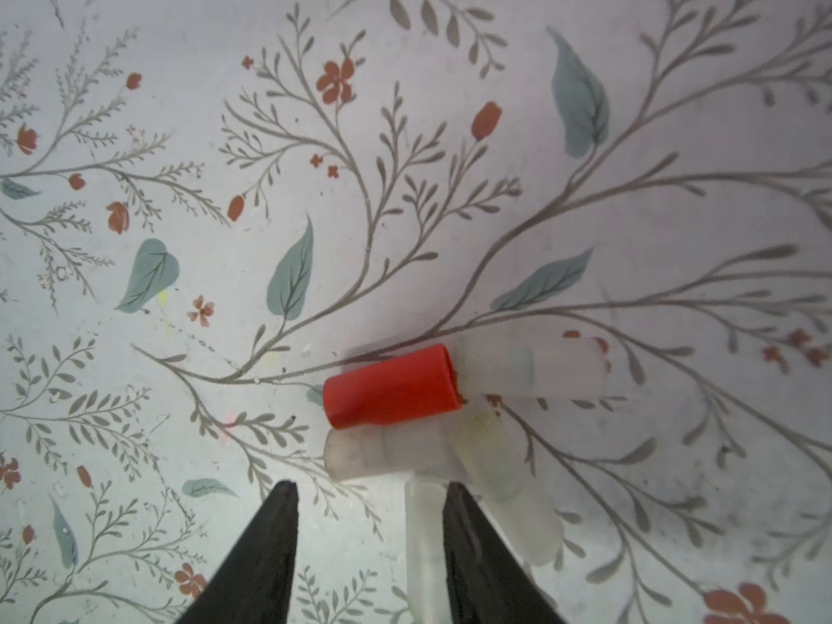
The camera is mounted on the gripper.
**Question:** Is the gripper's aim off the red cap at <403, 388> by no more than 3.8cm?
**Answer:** Yes

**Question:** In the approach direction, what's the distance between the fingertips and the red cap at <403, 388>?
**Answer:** 15mm

